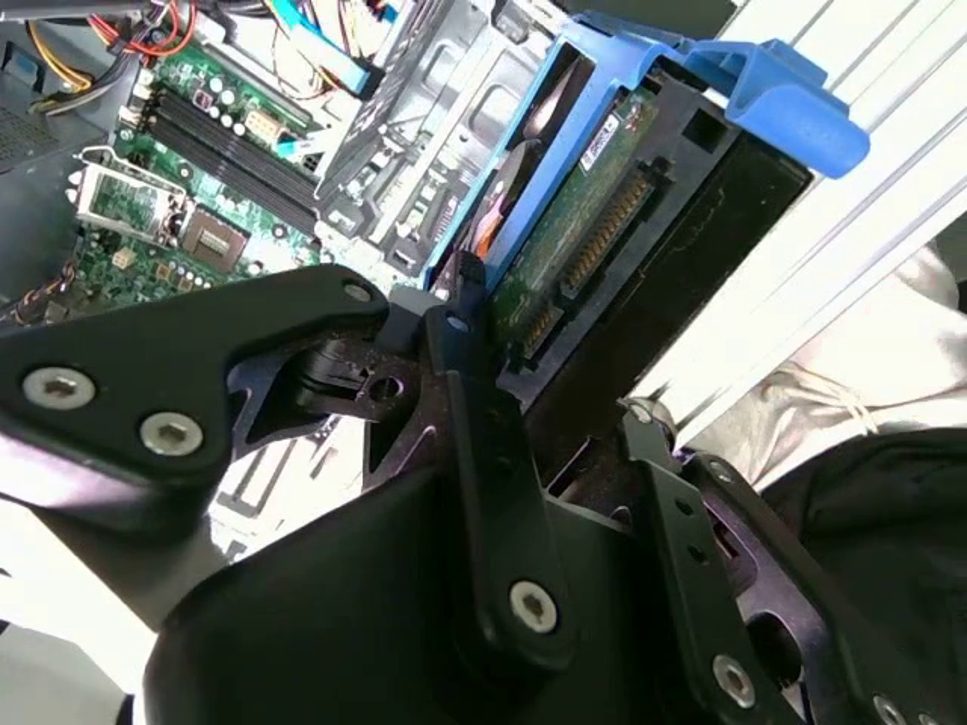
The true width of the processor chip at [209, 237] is 4 centimetres.
